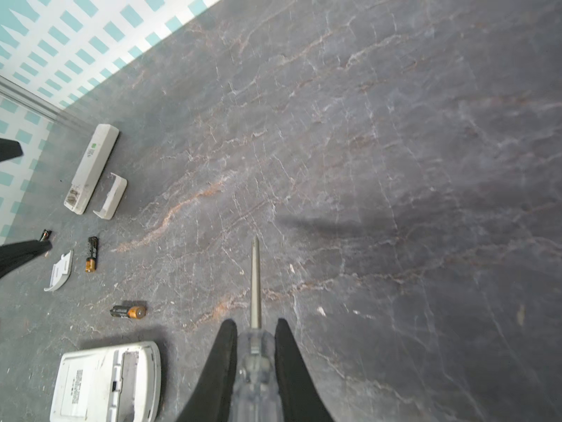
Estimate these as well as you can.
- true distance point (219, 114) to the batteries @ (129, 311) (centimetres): 20.3
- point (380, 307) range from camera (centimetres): 13.6
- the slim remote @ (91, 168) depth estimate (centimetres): 32.8
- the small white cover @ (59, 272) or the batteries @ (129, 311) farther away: small white cover
